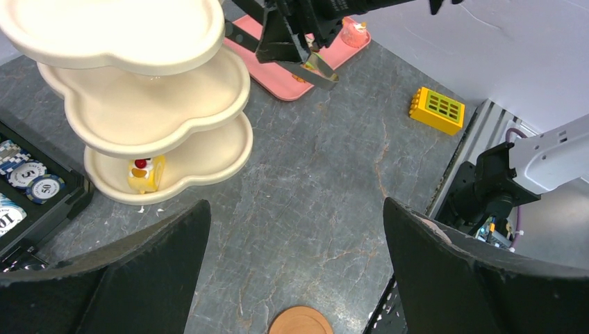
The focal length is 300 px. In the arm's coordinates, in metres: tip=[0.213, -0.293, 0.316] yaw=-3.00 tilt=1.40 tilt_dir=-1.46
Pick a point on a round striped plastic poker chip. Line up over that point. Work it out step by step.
Round striped plastic poker chip: at (43, 188)
Spot straight below the gripper: (258, 290)
Error right in the image ≈ -0.279 m
Error up in the image ≈ 0.109 m
Image right, in the arm's axes = (cos(yaw), sin(yaw)) = (cos(-3.00), sin(-3.00)) = (-0.990, -0.141)
Image up, in the arm's axes = (-sin(yaw), cos(yaw)) = (0.141, -0.990)
Move = error right × image right + error up × image up = -0.279 × (-0.990, -0.141) + 0.109 × (0.141, -0.990) = (0.292, -0.069) m
Target = tip + move = (0.213, -0.293) + (0.292, -0.069) = (0.505, -0.362) m
Length of the move = √(0.292² + (-0.069)²) = 0.300 m
Lined up to begin with (within 0.02 m)? 0.300 ≥ 0.02, so no
